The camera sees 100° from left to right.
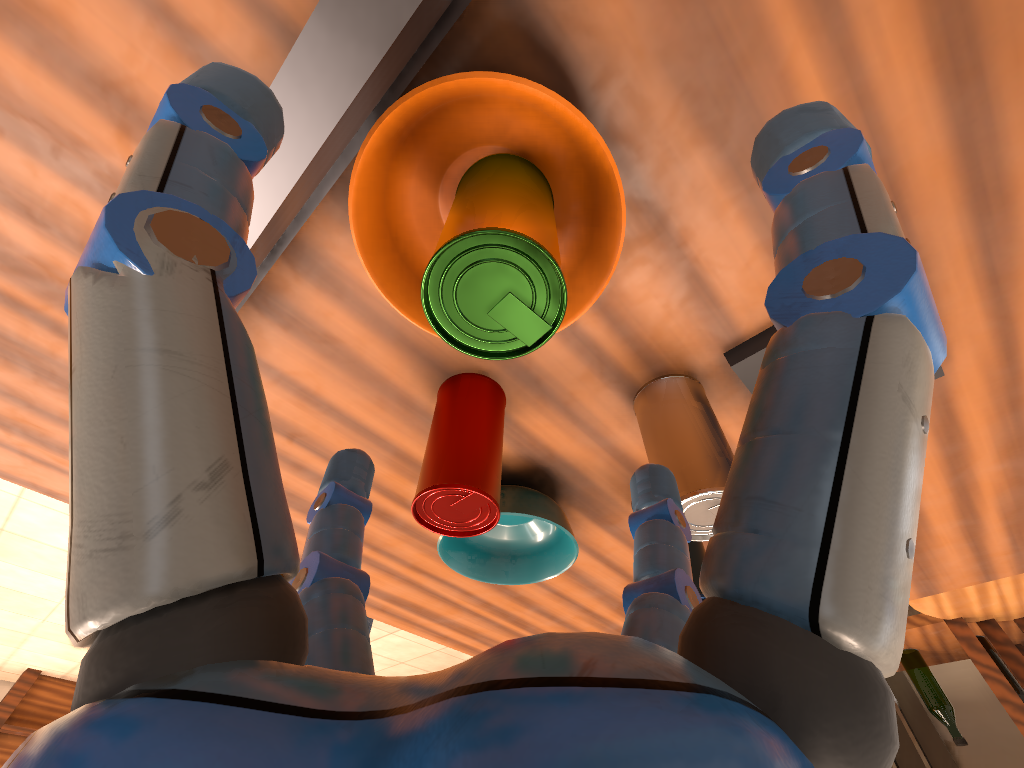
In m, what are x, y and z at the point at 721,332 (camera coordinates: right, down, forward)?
(0.152, -0.037, 0.315)

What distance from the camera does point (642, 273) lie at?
286 millimetres

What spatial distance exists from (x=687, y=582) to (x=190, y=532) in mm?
128

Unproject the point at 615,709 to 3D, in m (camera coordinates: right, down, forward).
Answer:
(0.006, 0.020, 0.027)

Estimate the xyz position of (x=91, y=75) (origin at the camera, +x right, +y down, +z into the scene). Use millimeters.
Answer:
(-216, -158, 223)

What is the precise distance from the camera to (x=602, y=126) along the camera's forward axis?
0.761ft

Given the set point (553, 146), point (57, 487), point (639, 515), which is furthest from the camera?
point (57, 487)

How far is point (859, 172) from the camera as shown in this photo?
7.0 cm

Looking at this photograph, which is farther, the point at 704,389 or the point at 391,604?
the point at 391,604

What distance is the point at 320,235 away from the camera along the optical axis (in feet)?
0.902

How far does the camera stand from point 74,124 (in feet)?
0.779

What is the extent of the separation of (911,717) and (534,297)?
303.9cm

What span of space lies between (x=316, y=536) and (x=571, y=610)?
58.9 cm

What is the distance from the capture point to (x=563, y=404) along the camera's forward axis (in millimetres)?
365

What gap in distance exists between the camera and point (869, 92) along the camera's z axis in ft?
0.720

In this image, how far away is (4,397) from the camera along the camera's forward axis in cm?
37.6

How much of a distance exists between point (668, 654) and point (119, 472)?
2.08 inches

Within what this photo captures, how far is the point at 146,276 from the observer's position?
5.2 cm

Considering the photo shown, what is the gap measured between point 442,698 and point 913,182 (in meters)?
0.345

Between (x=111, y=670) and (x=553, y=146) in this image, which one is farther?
(x=553, y=146)

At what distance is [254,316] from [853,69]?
384 mm

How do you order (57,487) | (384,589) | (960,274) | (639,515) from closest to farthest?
(639,515), (960,274), (57,487), (384,589)

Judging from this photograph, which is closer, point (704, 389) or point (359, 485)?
point (359, 485)
